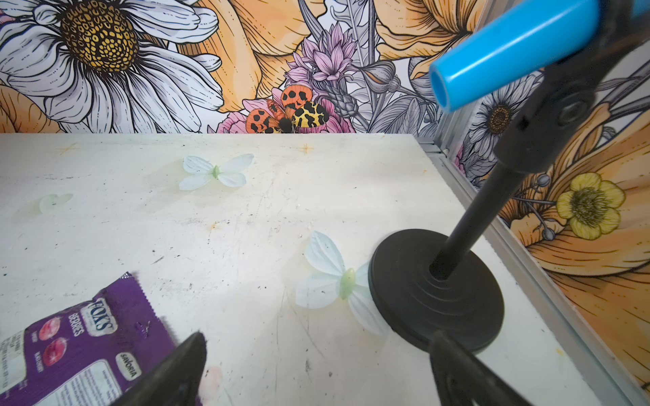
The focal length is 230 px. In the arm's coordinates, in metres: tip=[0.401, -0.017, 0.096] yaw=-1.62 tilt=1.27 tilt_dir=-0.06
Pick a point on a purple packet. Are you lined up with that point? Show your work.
Purple packet: pixel (73, 361)
Going straight down, the gripper lands at: (313, 394)
Error right in the image ≈ -0.154 m
Error up in the image ≈ 0.012 m
Image right, in the arm's axes = (cos(yaw), sin(yaw)) = (cos(-1.62), sin(-1.62)) = (-0.049, -0.999)
Image up, in the arm's axes = (-sin(yaw), cos(yaw)) = (0.999, -0.049)
Move = error right · image right + error up · image up = -0.154 · (-0.049, -0.999) + 0.012 · (0.999, -0.049) = (0.020, 0.153) m
Goal = tip + move = (0.401, -0.017) + (0.020, 0.153) = (0.421, 0.136) m
Length of the move = √(0.020² + 0.153²) = 0.154 m
Lined up (within 0.02 m)? 0.154 ≥ 0.02, so no
